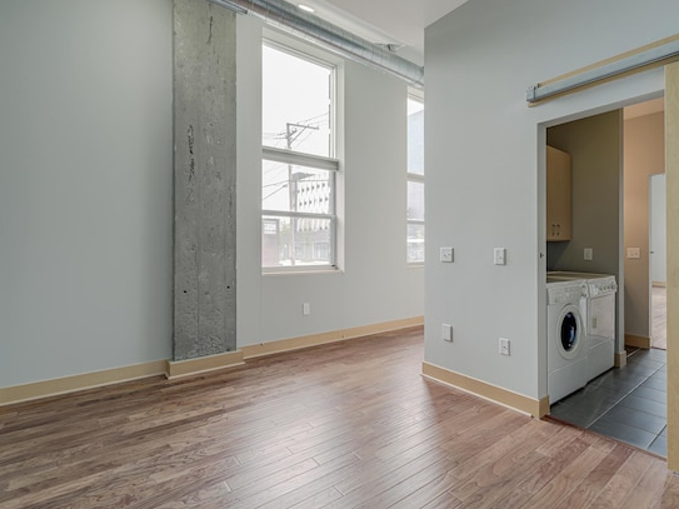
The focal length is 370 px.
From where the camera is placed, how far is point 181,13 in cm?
351

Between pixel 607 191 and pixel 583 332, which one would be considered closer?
pixel 583 332

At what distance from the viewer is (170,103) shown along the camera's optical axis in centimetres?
358

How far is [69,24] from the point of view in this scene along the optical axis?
313 cm

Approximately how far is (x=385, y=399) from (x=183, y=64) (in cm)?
353

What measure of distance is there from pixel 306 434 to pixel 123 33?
3683 mm

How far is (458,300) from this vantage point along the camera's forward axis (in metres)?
3.09

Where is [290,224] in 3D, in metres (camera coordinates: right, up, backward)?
(-0.58, 0.36, -4.48)

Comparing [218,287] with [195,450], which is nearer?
[195,450]

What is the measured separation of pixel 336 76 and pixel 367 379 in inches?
146

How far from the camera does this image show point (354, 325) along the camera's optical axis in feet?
16.1

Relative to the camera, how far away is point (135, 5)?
134 inches

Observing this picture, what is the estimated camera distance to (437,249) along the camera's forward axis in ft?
10.7

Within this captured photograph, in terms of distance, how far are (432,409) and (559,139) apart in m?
3.35

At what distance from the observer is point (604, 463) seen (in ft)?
6.56

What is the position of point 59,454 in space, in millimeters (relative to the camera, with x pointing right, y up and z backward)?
(-1636, -1172, -2234)

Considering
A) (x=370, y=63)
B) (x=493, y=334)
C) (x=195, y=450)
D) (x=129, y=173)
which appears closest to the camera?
(x=195, y=450)

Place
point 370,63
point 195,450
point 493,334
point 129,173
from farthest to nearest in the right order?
point 370,63, point 129,173, point 493,334, point 195,450

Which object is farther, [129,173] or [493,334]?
[129,173]

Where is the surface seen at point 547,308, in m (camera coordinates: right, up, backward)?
(1.52, -0.39, -2.65)

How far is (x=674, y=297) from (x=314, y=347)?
3.45m

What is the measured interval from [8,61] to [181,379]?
9.47 ft

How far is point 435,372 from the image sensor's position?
331 centimetres
